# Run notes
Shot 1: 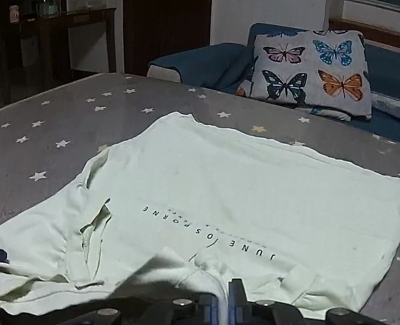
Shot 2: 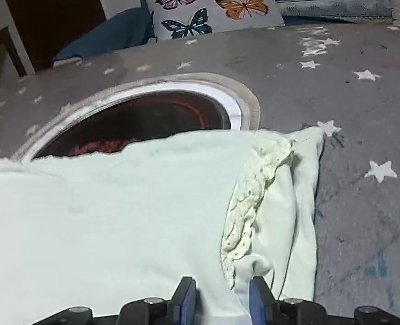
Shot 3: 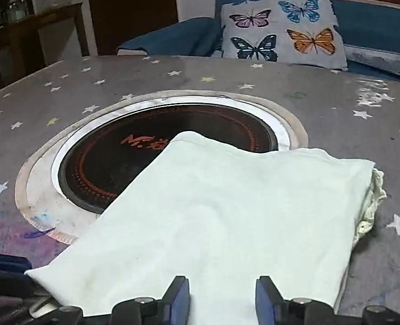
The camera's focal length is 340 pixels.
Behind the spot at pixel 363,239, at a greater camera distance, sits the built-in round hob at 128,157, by 14.4 centimeters.
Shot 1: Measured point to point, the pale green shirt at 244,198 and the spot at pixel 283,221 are 5.5 centimeters apart.
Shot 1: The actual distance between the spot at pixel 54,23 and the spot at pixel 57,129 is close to 220.2 centimeters.
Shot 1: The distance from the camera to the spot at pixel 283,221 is 34.3 centimeters.
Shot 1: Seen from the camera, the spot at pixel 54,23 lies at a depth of 229.9 centimeters.
